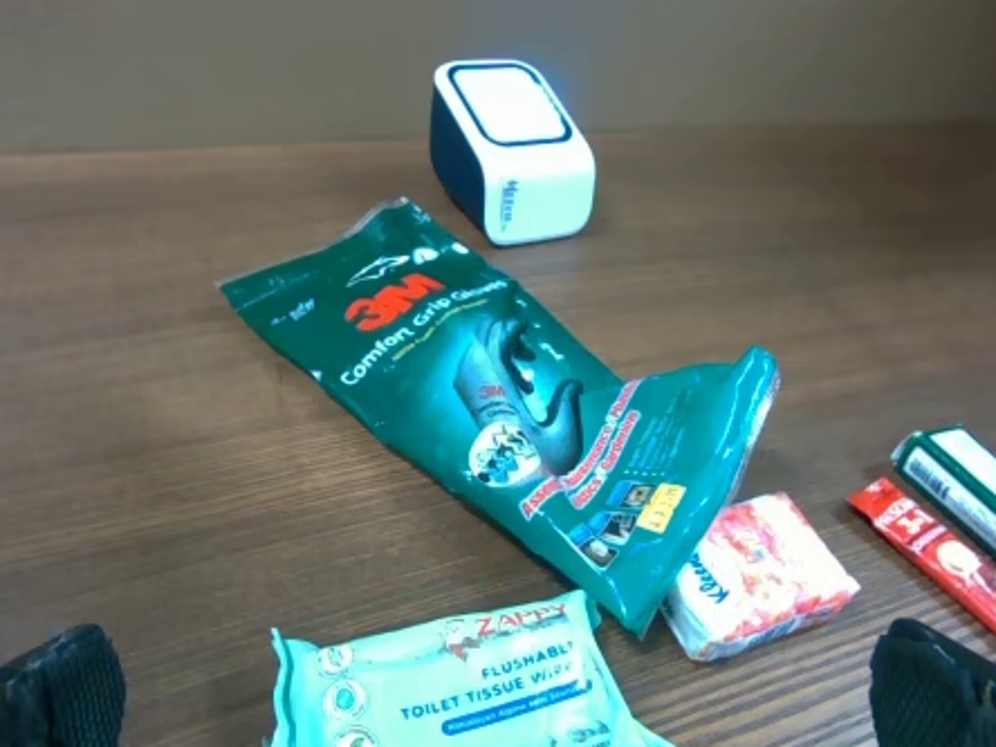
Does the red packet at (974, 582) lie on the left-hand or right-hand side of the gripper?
Right
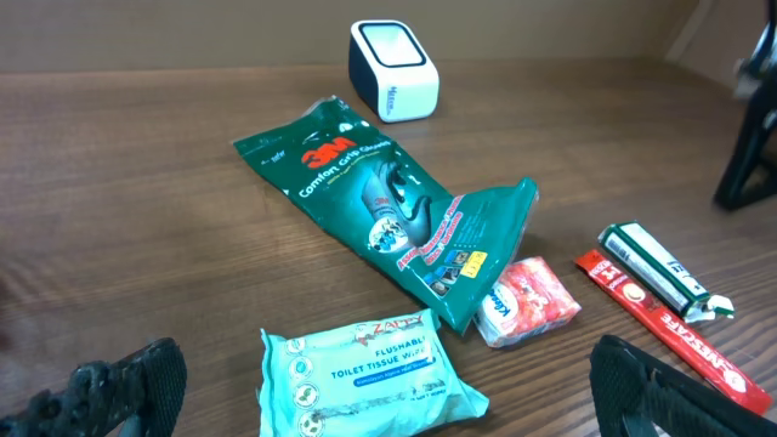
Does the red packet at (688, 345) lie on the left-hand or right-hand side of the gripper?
Right
